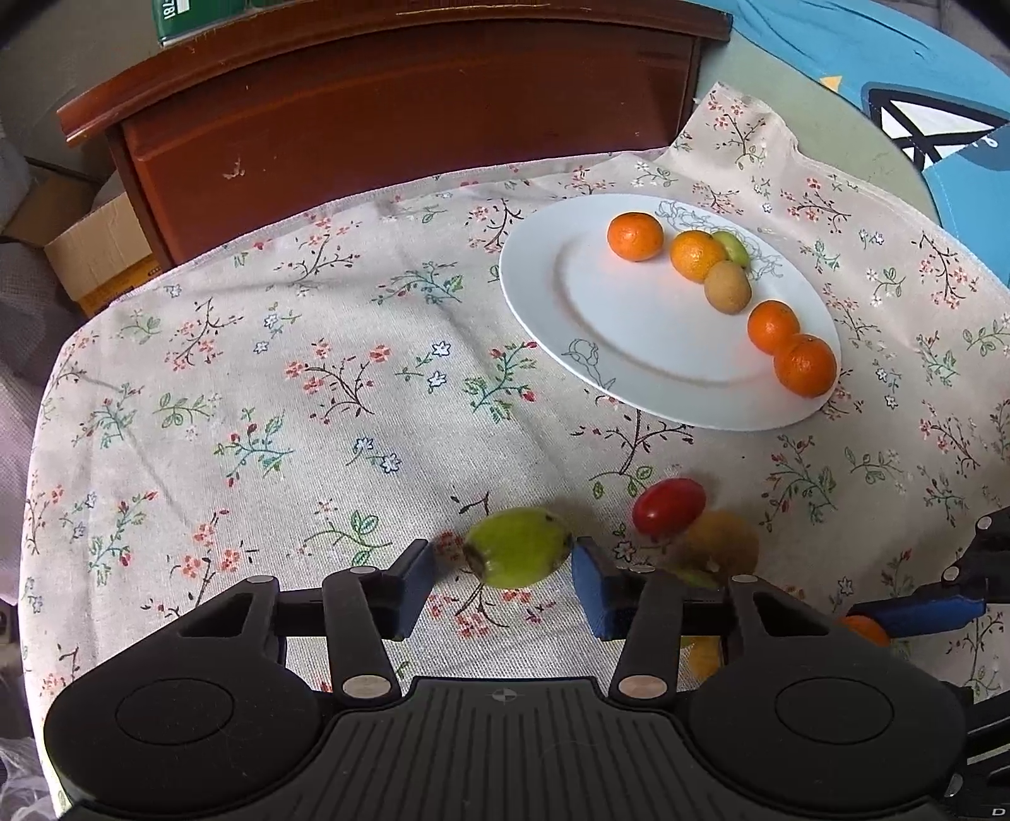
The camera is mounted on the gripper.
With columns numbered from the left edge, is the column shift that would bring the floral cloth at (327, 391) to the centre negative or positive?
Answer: positive
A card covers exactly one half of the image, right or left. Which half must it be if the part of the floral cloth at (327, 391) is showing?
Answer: right
